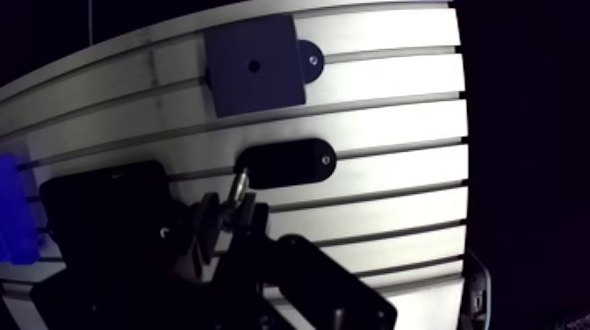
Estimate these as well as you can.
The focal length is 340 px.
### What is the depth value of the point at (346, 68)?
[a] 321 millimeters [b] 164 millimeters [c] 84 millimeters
a

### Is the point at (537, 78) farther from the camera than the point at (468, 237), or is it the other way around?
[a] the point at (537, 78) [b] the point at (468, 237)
a

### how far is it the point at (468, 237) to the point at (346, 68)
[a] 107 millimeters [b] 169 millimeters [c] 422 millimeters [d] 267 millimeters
d

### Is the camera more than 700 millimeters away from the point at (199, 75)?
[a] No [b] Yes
a

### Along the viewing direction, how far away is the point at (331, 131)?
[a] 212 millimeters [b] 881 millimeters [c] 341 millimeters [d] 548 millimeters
c

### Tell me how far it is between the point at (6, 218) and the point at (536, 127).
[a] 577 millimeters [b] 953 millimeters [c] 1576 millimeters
c

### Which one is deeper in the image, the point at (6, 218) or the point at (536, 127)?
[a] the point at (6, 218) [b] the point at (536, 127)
b

